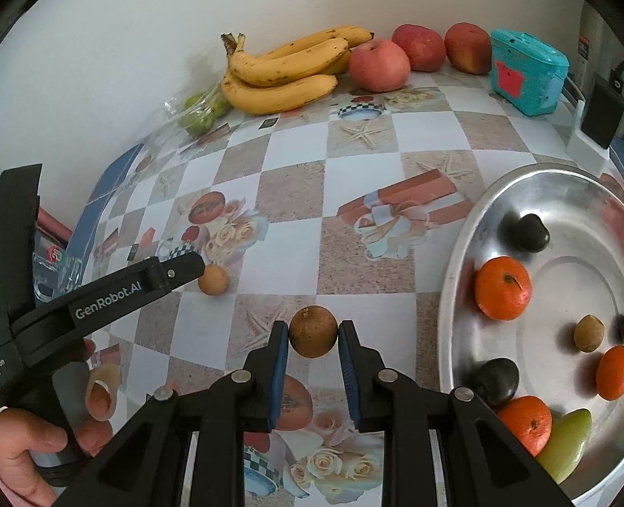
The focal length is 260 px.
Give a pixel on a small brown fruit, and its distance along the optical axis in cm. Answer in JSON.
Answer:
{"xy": [313, 330], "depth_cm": 11.7}

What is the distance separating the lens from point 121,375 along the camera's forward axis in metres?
0.201

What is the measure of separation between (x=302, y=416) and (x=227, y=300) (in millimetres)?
108

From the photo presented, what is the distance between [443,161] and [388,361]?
0.529 feet

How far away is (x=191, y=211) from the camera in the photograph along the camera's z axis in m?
0.264

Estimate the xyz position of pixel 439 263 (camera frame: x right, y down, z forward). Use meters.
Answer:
(0.084, 0.006, 0.153)

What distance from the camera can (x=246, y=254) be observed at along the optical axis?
0.210m

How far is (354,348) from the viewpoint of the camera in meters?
0.096

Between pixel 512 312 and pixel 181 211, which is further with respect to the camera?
pixel 181 211

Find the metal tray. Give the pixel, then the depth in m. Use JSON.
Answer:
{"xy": [460, 268], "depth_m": 0.118}

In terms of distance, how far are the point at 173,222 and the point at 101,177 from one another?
581 millimetres

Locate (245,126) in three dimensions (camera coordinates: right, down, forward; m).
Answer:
(-0.089, -0.173, 0.306)

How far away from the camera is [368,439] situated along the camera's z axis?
120 millimetres

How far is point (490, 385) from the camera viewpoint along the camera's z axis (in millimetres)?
96

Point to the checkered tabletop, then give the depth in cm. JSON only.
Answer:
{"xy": [295, 184], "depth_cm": 22.2}

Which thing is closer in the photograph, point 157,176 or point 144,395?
point 144,395

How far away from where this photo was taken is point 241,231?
0.729 ft

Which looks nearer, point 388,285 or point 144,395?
point 388,285

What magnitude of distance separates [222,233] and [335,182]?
0.114 m

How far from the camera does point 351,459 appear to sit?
116 millimetres
